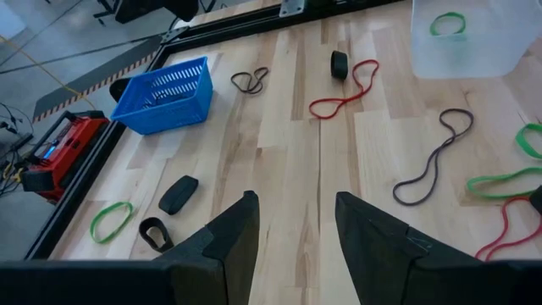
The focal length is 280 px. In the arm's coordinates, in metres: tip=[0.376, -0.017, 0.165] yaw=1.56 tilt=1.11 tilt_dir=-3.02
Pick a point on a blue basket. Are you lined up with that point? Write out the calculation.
Blue basket: at (164, 113)
Going straight down, the gripper lands: below the picture
Error right in the picture ≈ -0.220 m
Error up in the picture ≈ 0.274 m
Picture right, in the arm's axes = (cos(yaw), sin(yaw)) = (cos(1.56), sin(1.56)) = (0.011, 1.000)
Picture up, in the arm's axes = (-sin(yaw), cos(yaw)) = (-1.000, 0.011)
Move = error right * picture right + error up * picture up = -0.220 * (0.011, 1.000) + 0.274 * (-1.000, 0.011) = (-0.276, -0.217) m
Target = tip + move = (0.376, -0.017) + (-0.276, -0.217) = (0.100, -0.234) m
Distance to move = sqrt((-0.276)^2 + (-0.217)^2) = 0.351 m
Lined up (within 0.02 m)? 0.351 >= 0.02, so no
